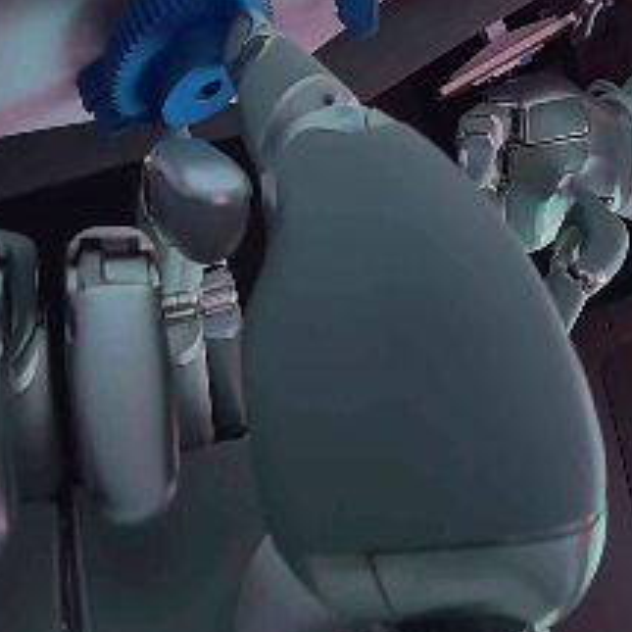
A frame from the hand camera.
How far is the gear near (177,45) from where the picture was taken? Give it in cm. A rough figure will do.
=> 11 cm
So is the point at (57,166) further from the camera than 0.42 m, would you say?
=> no
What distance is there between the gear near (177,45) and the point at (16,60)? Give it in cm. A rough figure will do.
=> 5 cm
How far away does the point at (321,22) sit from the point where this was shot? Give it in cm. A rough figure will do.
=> 20 cm
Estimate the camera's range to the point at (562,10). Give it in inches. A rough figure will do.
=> 44 in
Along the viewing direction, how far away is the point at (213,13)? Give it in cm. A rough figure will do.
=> 10 cm
